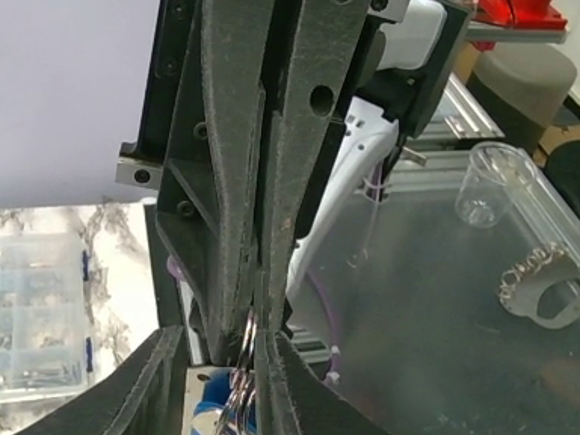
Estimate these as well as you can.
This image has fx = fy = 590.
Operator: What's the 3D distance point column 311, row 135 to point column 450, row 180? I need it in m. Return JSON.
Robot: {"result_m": 0.779}
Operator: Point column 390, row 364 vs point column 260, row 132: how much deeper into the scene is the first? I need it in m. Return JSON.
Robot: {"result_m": 0.477}
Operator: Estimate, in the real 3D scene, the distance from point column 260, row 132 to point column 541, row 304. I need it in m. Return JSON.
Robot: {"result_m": 0.681}
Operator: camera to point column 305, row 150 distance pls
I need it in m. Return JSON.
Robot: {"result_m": 0.177}
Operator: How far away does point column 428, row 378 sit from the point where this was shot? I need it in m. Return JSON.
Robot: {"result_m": 0.648}
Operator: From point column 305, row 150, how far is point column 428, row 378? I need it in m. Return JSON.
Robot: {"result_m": 0.530}
